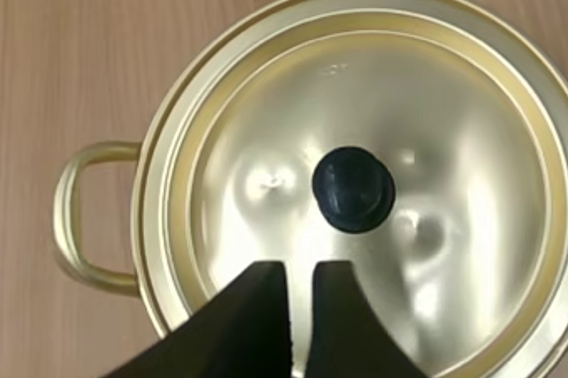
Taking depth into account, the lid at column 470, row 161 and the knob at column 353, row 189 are 5.3 cm apart.
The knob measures 3.0 cm across.
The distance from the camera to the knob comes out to 21.1 cm.
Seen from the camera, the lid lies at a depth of 24.2 cm.
